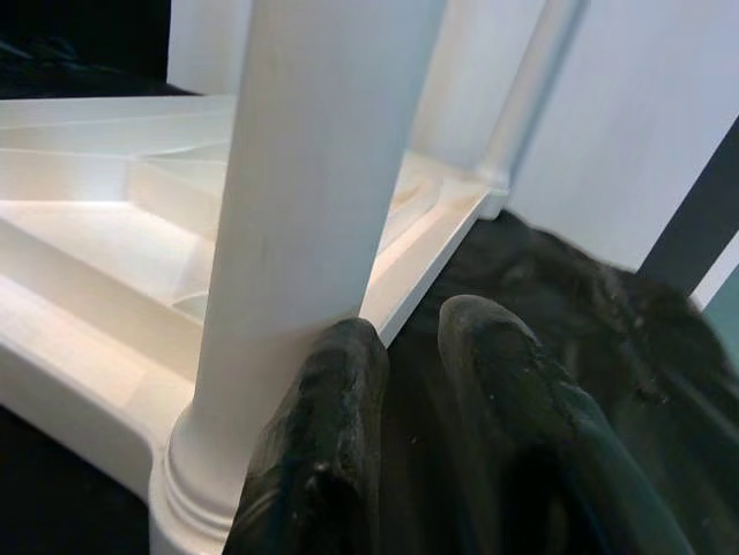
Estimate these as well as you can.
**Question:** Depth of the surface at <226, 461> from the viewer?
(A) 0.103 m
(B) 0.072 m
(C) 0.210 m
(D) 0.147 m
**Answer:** A

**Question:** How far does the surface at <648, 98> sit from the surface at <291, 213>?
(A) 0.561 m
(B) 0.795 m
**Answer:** A

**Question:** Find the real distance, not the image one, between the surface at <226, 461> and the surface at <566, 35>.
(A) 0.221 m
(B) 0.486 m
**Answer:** B

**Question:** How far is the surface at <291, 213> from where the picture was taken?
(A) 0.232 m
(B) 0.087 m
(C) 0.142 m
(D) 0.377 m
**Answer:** B

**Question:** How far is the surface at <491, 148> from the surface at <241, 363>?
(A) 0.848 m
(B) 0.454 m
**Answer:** B

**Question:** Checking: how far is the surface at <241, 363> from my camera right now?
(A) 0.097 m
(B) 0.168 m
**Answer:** A

